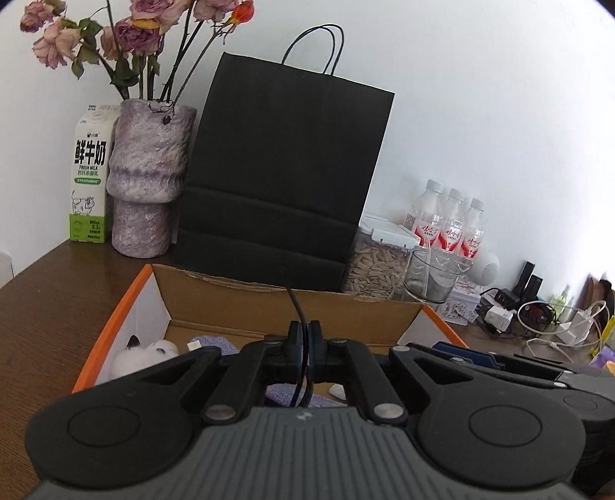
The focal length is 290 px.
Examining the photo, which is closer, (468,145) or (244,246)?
(244,246)

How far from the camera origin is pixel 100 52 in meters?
0.28

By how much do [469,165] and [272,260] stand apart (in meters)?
0.45

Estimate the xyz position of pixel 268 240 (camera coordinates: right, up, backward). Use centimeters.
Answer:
(-5.3, 2.5, -41.5)

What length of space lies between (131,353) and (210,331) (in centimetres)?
14.7

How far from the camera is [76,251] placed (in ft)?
1.18

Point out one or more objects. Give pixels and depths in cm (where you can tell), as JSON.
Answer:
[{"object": "thin black cable", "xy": [296, 304]}, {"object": "dark wooden table", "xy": [50, 308]}, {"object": "open cardboard box", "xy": [238, 300], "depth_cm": 29.4}, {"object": "white plush toy", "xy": [146, 356], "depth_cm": 15.7}]

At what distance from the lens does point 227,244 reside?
1.337 ft

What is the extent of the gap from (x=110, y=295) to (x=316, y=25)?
0.54 metres

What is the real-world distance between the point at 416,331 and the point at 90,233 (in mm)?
530

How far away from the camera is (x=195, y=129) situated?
16.03 inches

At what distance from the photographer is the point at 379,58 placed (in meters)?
0.42

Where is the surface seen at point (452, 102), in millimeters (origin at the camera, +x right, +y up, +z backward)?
(296, 311, -459)

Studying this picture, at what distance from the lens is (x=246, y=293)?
292mm

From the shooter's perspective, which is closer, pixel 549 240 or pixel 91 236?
pixel 91 236

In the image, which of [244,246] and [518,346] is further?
[518,346]

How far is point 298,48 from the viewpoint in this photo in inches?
15.55

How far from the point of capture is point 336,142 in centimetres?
37.2
